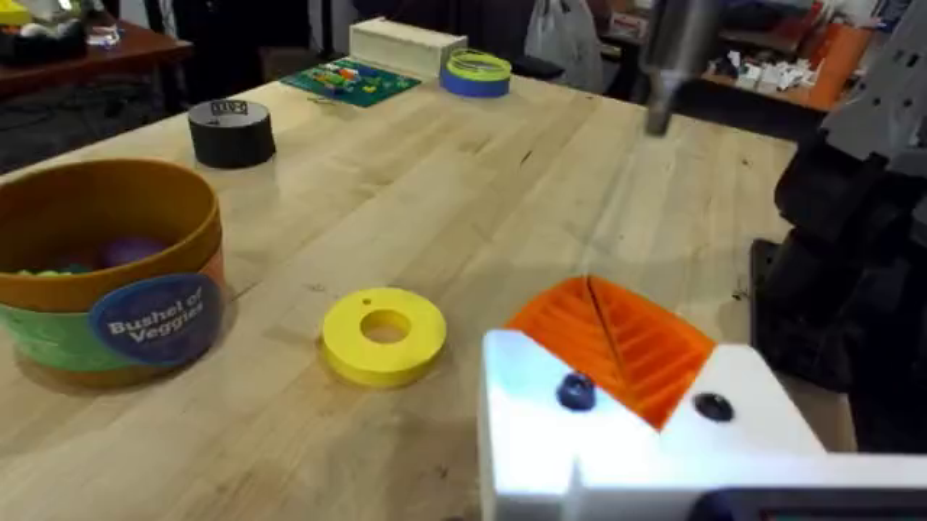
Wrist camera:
Tell me the distance from the viewpoint to the black tape roll located at (231, 133). No need to be exact. Say it as you would aloud. Answer: Fifty-seven centimetres
How far should the jaws open to grab the black tape roll located at (231, 133)? No need to be exact. Say it as you would aloud. Answer: Eight centimetres
